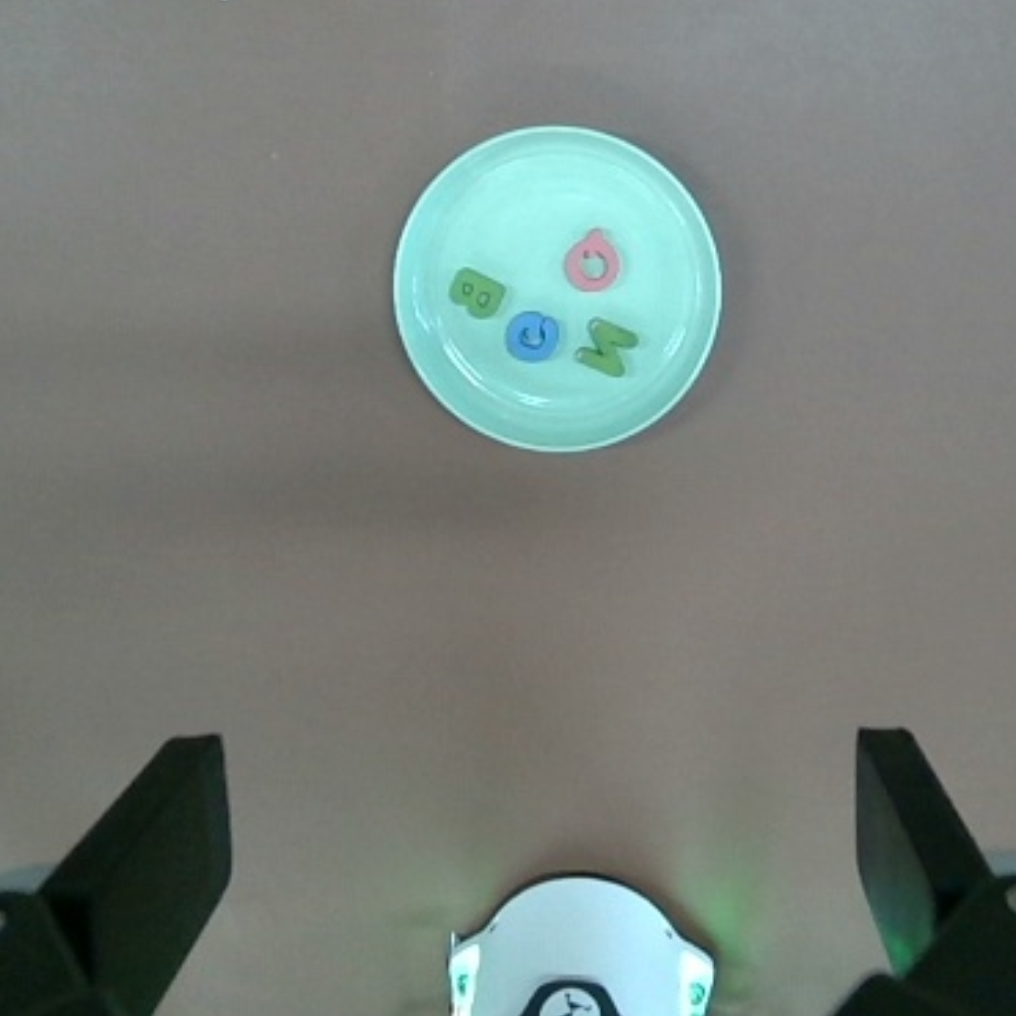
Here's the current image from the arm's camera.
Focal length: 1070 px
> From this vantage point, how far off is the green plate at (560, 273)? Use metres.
0.663 m
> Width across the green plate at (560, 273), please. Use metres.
0.197 m
